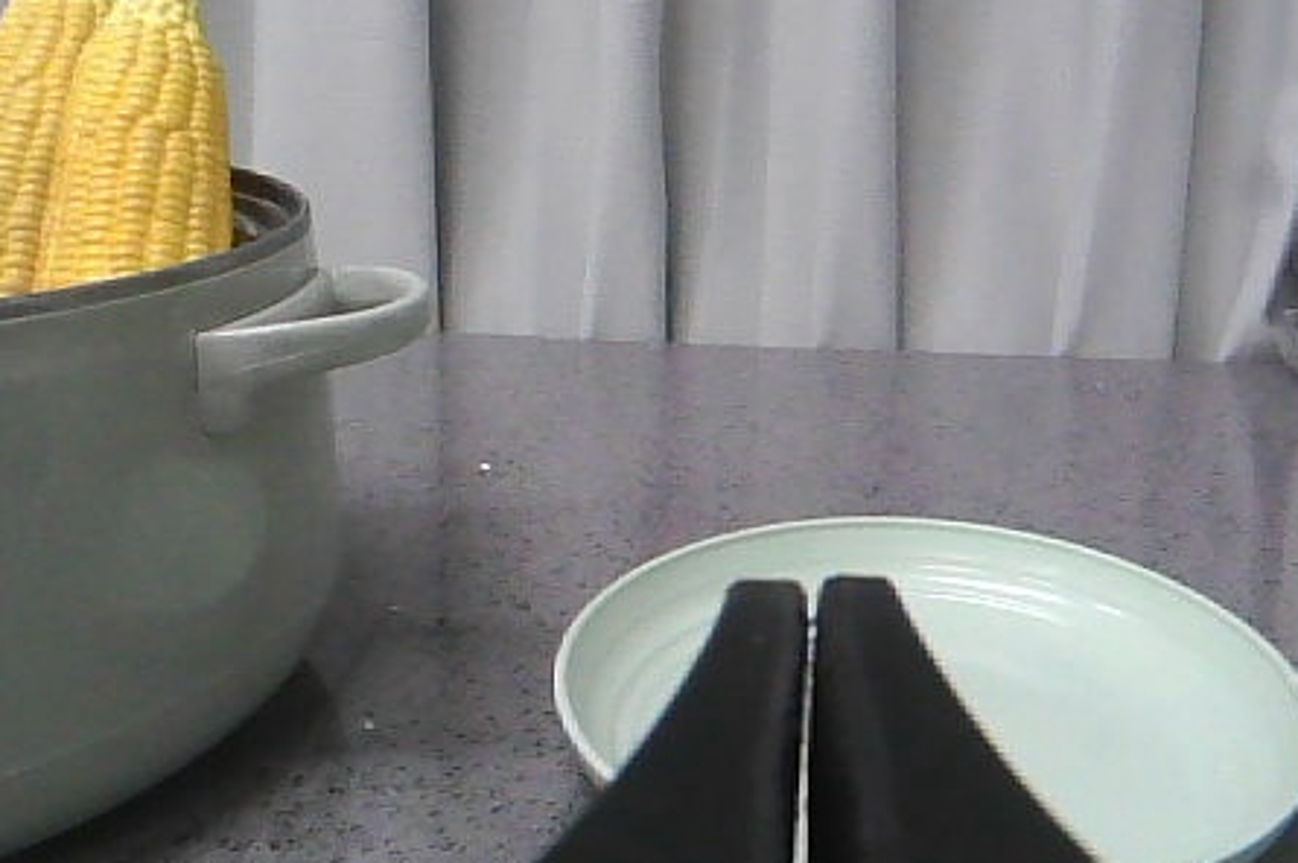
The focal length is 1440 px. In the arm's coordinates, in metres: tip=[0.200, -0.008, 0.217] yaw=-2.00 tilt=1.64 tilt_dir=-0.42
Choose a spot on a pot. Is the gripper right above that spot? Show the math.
Pot: at (112, 450)
Spot straight below the gripper: below the picture
Gap right in the picture ≈ -0.146 m
Gap up in the picture ≈ 0.183 m
Picture right, in the arm's axes = (cos(yaw), sin(yaw)) = (cos(-2.00), sin(-2.00)) = (-0.416, -0.909)
Picture up, in the arm's axes = (-sin(yaw), cos(yaw)) = (0.909, -0.416)
Move = gap right × picture right + gap up × picture up = -0.146 × (-0.416, -0.909) + 0.183 × (0.909, -0.416) = (0.227, 0.057) m
Goal = tip + move = (0.200, -0.008) + (0.227, 0.057) = (0.427, 0.049) m
Length of the move = √(0.227² + 0.057²) = 0.234 m
Lined up (within 0.02 m)? 0.234 ≥ 0.02, so no
